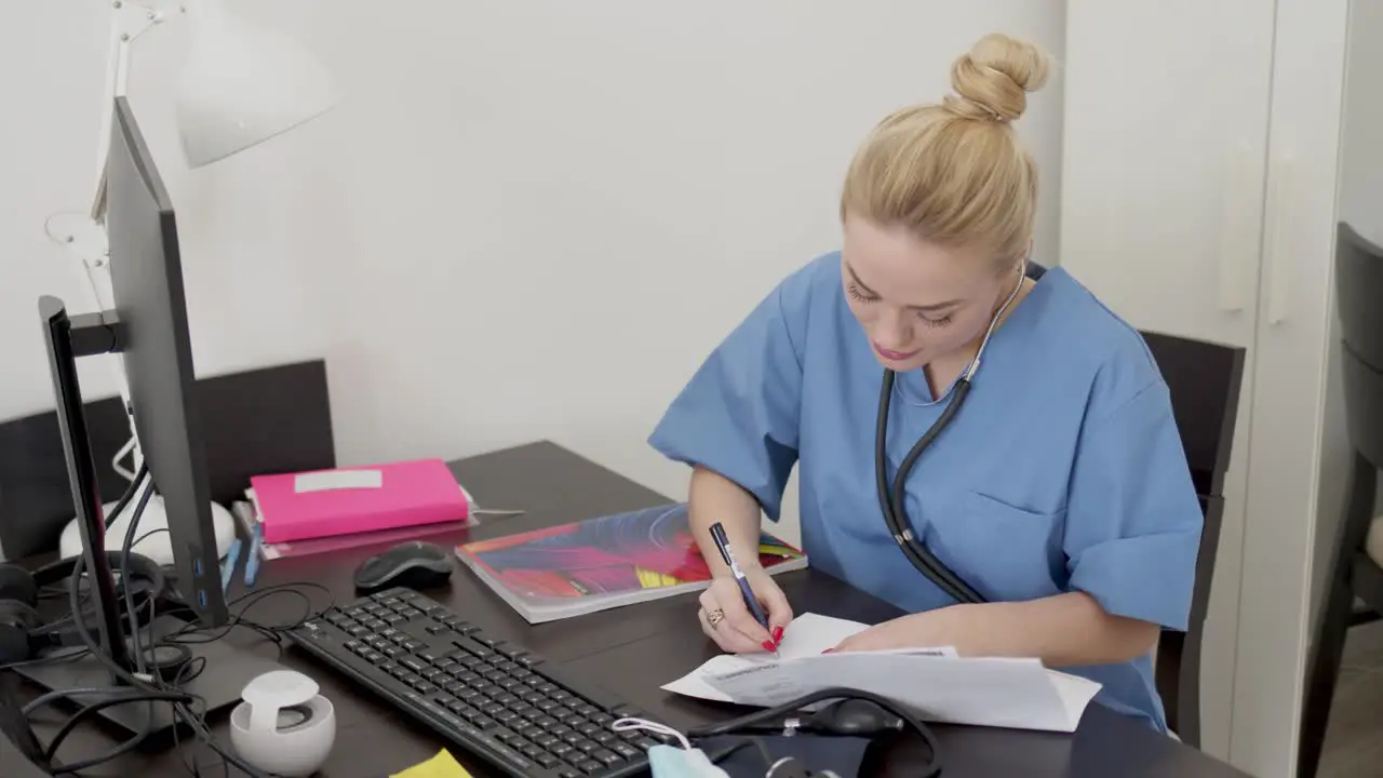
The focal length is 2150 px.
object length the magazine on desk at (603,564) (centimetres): 27
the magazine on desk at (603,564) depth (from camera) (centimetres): 172
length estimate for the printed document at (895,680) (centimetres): 28
